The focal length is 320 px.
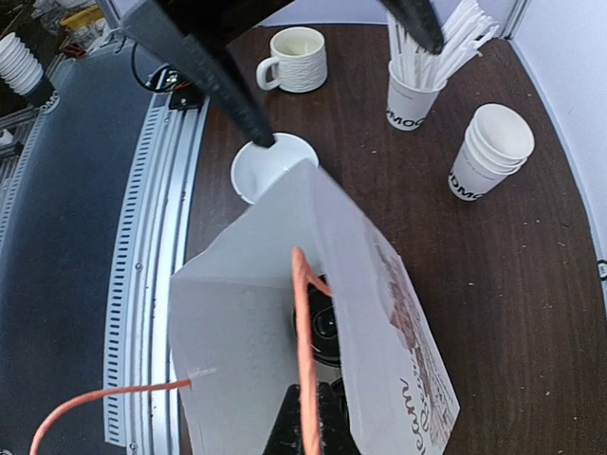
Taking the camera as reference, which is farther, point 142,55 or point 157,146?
point 142,55

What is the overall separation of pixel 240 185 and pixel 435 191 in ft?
0.956

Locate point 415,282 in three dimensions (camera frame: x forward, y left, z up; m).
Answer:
(0.421, -0.148, -0.078)

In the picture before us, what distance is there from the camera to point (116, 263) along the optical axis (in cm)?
44.1

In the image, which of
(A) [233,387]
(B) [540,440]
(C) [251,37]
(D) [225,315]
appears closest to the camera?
(A) [233,387]

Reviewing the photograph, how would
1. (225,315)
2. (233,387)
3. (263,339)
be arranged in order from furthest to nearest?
(263,339) → (225,315) → (233,387)

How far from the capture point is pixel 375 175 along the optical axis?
48.2 centimetres

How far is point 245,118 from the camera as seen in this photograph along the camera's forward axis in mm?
111

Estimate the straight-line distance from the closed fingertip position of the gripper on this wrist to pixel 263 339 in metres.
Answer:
0.175

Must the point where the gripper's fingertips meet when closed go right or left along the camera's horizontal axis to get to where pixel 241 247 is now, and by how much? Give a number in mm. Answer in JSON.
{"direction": "left", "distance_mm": 43}

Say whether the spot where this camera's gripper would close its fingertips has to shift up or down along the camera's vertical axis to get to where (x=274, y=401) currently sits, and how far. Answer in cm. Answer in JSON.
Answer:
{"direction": "down", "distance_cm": 8.7}

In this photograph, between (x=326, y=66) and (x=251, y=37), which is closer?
(x=326, y=66)

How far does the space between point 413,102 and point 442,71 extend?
6.8 centimetres

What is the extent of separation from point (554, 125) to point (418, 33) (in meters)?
0.656

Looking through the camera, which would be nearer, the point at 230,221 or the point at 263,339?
the point at 263,339

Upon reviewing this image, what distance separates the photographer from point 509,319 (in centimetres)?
39.3

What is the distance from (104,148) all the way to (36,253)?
0.243 metres

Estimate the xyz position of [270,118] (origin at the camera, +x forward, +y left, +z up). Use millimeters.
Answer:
(528, 64, 182)

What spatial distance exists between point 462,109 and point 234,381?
0.573 m

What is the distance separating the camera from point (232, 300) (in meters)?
0.237

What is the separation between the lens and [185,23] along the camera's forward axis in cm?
10.5

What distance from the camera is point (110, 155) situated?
516 millimetres

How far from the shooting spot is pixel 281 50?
504 mm

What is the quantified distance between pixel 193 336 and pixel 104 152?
1.638ft

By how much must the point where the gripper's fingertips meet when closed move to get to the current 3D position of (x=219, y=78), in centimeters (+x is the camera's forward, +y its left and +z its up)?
(1.3, 3.4, 10.8)

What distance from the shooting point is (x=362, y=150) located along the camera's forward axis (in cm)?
49.9

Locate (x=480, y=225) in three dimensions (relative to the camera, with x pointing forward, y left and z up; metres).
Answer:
(0.448, -0.265, 0.000)
